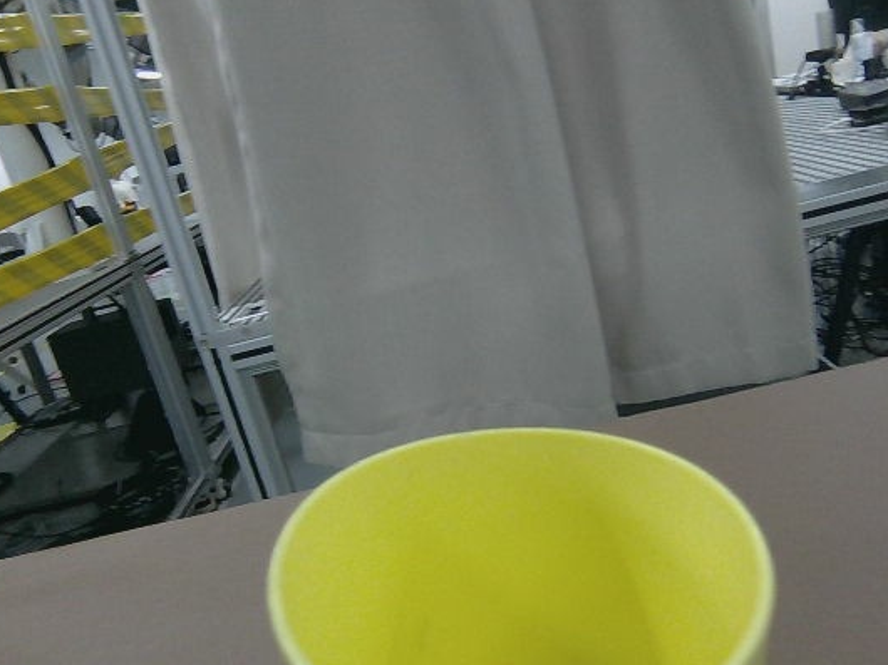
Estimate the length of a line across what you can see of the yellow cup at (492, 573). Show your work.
Real span ≈ 6.8 cm
Edge pixels: (270, 573), (771, 573)
Apparent span = 771 − 270 = 501 px
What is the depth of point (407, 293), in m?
1.04
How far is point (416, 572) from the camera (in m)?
0.14
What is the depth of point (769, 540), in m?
0.32
